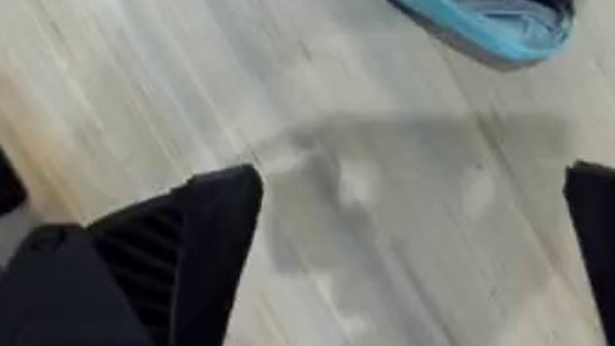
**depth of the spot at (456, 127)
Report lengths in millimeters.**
433 millimeters

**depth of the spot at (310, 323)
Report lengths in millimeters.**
459 millimeters

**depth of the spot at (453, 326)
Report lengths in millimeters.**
453 millimeters

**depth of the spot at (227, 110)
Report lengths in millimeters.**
442 millimeters

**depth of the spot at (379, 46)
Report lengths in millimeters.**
429 millimeters

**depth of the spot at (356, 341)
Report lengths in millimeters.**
459 millimeters

